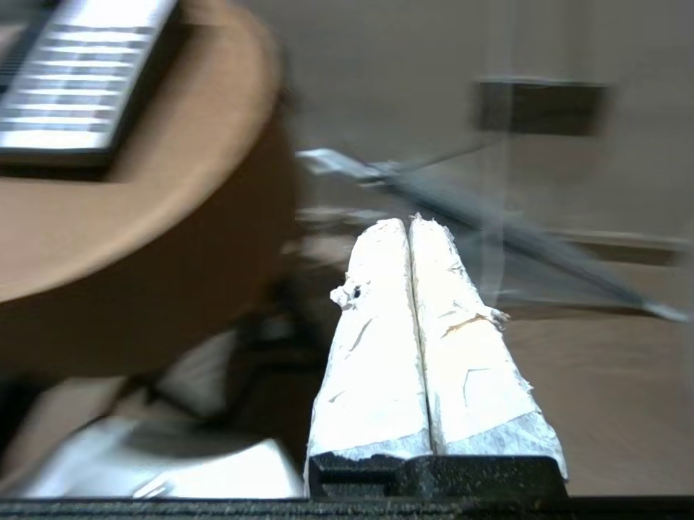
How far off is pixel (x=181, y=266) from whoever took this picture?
36.3 cm

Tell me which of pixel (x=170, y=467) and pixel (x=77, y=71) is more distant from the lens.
pixel (x=170, y=467)

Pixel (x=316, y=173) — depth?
90.4 cm

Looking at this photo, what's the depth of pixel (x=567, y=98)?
62.8 cm

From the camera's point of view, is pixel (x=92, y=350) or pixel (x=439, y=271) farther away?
pixel (x=92, y=350)

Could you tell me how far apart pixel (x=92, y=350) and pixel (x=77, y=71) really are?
23.2 cm

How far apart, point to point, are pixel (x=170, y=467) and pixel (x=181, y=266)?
31.2 cm

